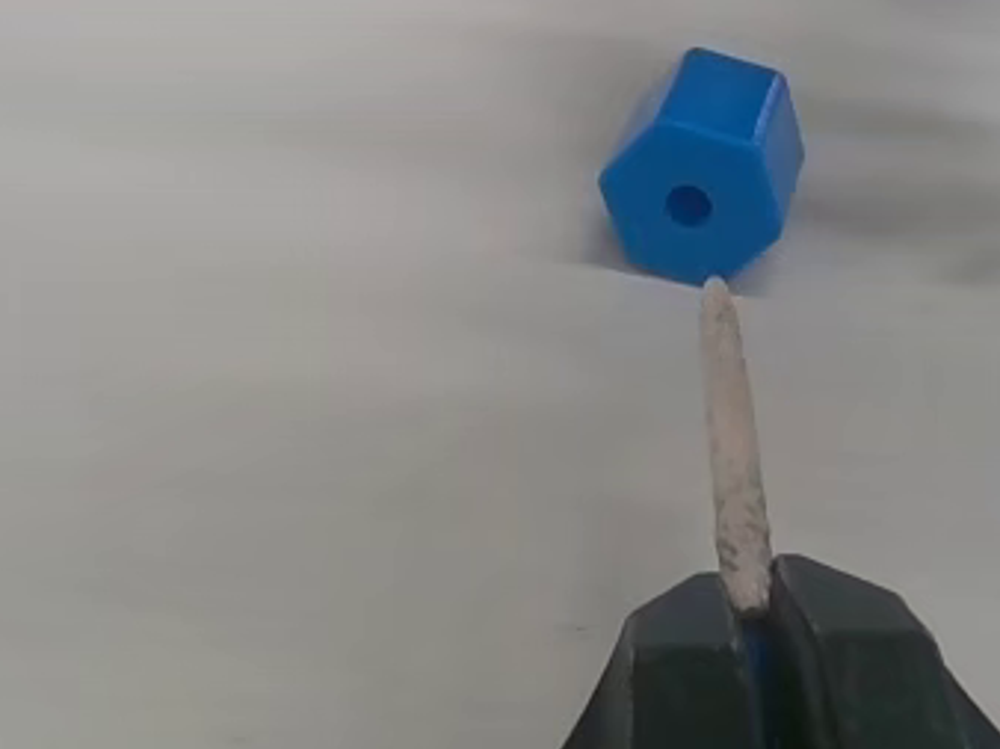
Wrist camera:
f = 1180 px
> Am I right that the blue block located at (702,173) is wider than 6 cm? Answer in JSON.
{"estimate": false}
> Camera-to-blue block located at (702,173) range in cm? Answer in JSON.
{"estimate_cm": 18.6}
